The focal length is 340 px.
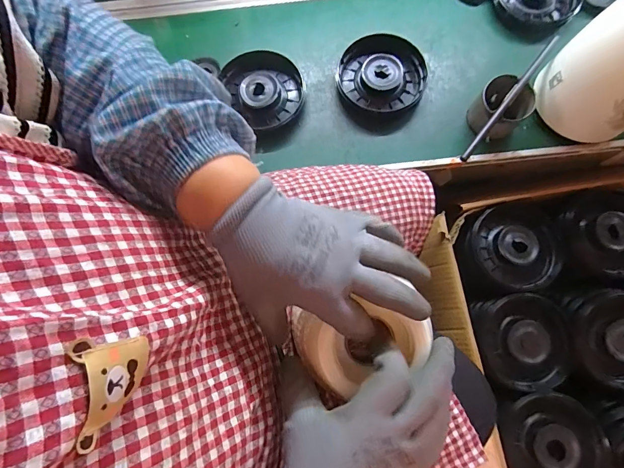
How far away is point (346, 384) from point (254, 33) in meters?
0.56

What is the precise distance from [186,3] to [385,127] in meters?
0.40

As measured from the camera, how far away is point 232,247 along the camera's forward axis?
22.8 cm

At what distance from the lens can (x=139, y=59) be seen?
9.20 inches

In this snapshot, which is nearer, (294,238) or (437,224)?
(294,238)

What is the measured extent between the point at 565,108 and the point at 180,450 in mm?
594

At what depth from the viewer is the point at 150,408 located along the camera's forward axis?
18.4 cm

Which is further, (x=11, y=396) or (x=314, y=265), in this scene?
(x=314, y=265)

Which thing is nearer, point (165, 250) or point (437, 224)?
point (165, 250)

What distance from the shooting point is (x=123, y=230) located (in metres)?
0.21

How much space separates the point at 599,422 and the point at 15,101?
777 millimetres

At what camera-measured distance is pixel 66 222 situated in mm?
182

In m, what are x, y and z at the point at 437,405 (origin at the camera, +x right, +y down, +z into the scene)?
(0.090, 0.123, 0.244)

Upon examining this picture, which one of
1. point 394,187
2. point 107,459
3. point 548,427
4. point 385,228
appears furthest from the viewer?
point 548,427

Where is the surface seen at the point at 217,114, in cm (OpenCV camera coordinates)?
(-6.8, -8.7, 24.6)

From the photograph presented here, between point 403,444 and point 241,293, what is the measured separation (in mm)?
151

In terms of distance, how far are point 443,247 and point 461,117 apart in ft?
0.67

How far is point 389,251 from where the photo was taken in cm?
25.4

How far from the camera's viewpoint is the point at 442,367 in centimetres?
24.9

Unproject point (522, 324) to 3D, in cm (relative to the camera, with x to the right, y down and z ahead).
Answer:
(31.3, 13.5, 50.4)

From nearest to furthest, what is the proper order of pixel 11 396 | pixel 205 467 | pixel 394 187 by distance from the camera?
1. pixel 11 396
2. pixel 205 467
3. pixel 394 187

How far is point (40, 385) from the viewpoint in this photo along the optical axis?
137mm

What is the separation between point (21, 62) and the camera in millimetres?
203
